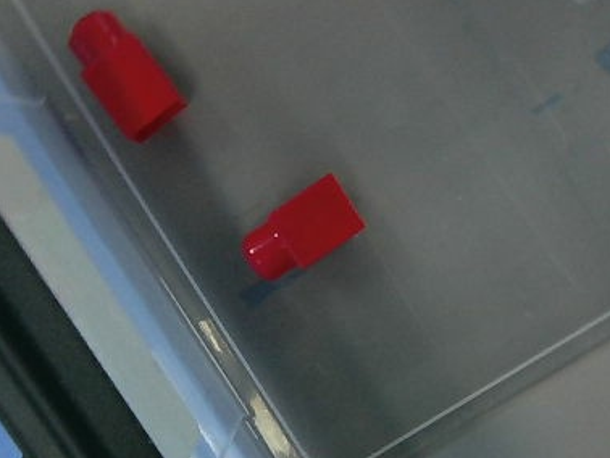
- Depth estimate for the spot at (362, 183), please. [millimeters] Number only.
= 393
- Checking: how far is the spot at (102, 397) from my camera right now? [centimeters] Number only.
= 22.9
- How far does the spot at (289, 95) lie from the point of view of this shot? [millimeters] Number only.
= 389
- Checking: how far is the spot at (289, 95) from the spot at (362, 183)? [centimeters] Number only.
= 5.8
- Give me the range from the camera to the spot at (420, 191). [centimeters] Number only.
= 39.4
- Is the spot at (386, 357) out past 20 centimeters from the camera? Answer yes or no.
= Yes
